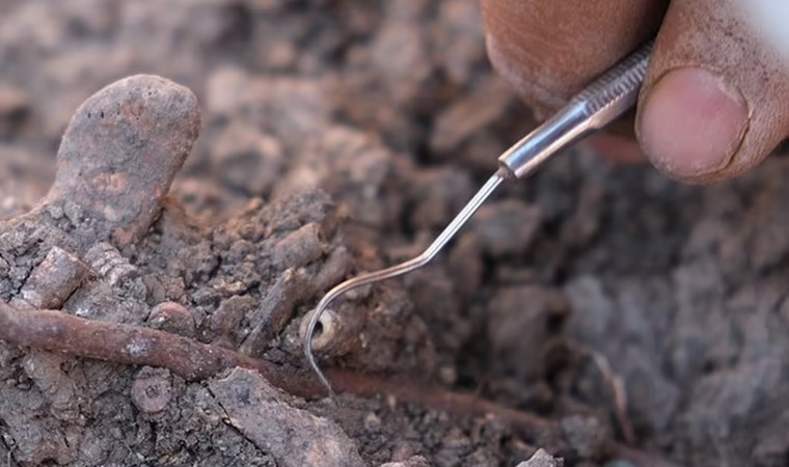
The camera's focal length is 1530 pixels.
**Question:** I'd like the distance from the camera to the dental pick tool. [centimeters] Leave out the unit.
**Answer:** 18.5

